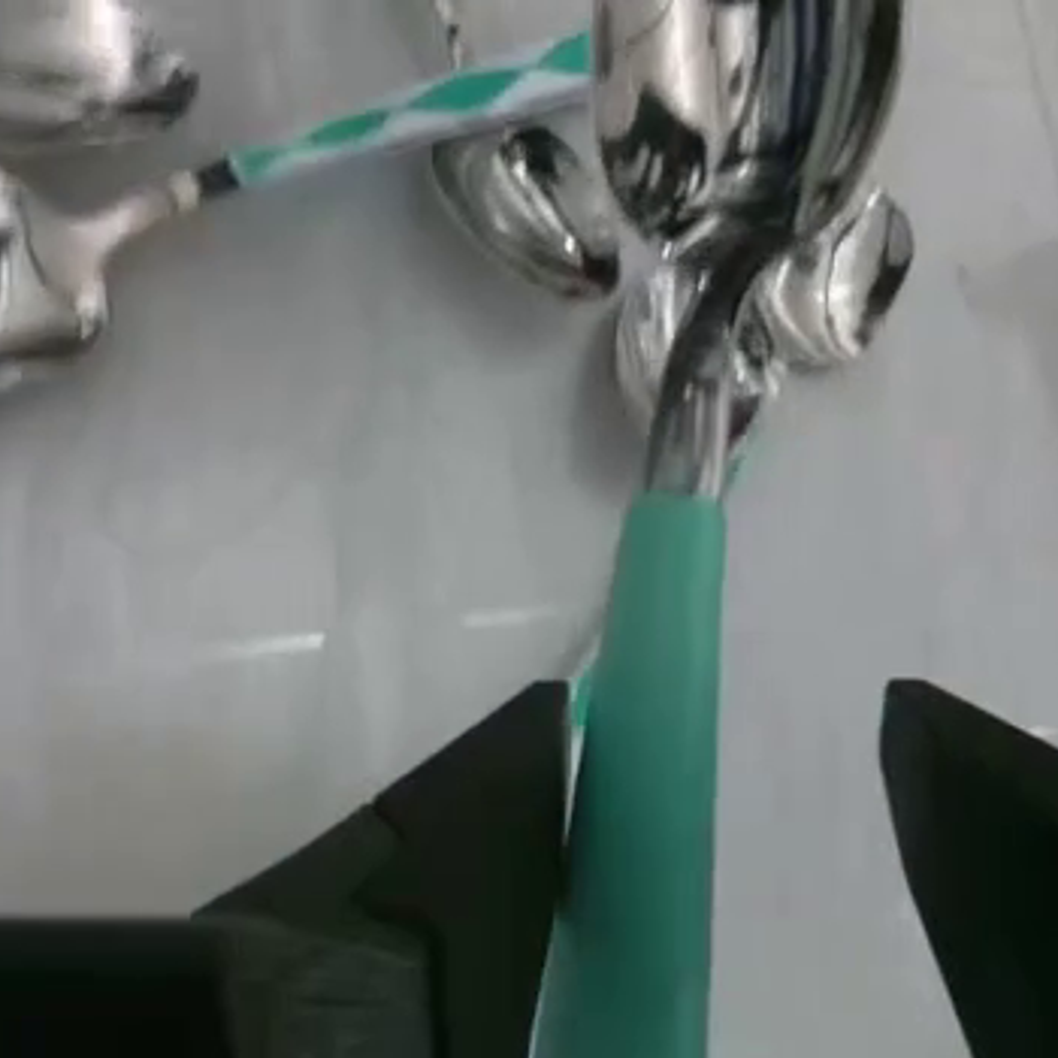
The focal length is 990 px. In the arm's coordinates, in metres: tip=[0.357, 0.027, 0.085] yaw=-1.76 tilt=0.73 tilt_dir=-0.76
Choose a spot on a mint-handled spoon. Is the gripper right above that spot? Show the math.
Mint-handled spoon: at (672, 575)
Going straight down, the gripper lands at: (477, 745)
Gap right in the picture ≈ -0.011 m, ignoring height (the point only appears right of the landing spot because of the viewpoint)
Gap up in the picture ≈ 0.014 m
Picture right, in the arm's axes = (cos(yaw), sin(yaw)) = (cos(-1.76), sin(-1.76)) = (-0.188, -0.982)
Picture up, in the arm's axes = (-sin(yaw), cos(yaw)) = (0.982, -0.188)
Move = gap right × picture right + gap up × picture up = -0.011 × (-0.188, -0.982) + 0.014 × (0.982, -0.188) = (0.016, 0.008) m
Target = tip + move = (0.357, 0.027) + (0.016, 0.008) = (0.373, 0.035) m
Distance to move = √(0.016² + 0.008²) = 0.018 m
Lined up (within 0.02 m)? 0.018 < 0.02, so yes
